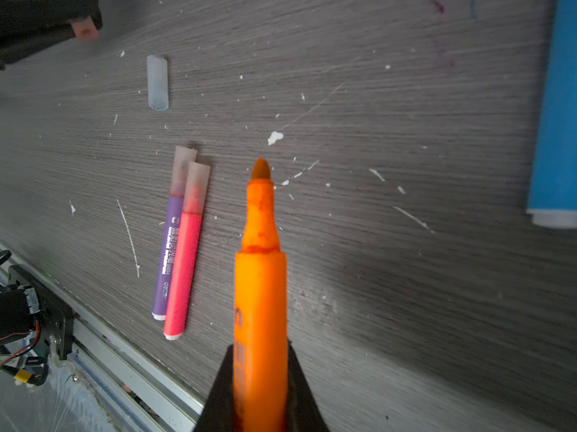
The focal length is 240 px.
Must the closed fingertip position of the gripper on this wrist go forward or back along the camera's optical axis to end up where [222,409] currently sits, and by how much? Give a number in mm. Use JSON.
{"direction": "back", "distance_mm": 35}

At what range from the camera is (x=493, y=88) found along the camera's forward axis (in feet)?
0.37

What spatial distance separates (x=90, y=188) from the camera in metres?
0.25

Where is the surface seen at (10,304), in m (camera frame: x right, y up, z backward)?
(-0.351, -0.105, -0.265)

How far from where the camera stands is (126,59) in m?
0.22

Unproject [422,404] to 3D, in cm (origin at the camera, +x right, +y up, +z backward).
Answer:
(6.5, -8.6, -12.6)

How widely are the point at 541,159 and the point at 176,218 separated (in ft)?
0.64

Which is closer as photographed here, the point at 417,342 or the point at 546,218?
the point at 546,218

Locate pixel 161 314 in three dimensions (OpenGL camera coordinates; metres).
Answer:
(-0.103, -0.075, -0.184)

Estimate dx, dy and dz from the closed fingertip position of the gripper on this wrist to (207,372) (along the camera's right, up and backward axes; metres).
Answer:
(-0.052, -0.063, -0.089)

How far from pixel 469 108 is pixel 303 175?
80 millimetres

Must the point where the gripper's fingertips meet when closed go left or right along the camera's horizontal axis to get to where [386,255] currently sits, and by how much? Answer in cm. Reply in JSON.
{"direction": "right", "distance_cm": 6.2}

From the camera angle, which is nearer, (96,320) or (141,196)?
(141,196)

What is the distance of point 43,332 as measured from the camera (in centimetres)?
28.5

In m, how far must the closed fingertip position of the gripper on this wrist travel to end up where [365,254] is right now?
0.07

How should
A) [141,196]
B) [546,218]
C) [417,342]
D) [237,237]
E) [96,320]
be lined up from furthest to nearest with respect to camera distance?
[96,320] → [141,196] → [237,237] → [417,342] → [546,218]

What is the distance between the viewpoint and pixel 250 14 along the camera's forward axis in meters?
0.16

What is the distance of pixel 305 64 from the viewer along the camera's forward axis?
14.6 cm

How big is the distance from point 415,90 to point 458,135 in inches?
1.10

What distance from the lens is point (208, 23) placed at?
0.17 meters

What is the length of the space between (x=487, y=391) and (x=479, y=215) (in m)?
0.07

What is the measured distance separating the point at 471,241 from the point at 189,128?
18.8cm

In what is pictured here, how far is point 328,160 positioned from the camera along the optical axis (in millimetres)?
142

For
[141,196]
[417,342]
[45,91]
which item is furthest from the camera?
[45,91]

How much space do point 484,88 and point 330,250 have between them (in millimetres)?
96

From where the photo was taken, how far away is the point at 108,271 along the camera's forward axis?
9.32 inches

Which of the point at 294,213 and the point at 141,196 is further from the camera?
the point at 141,196
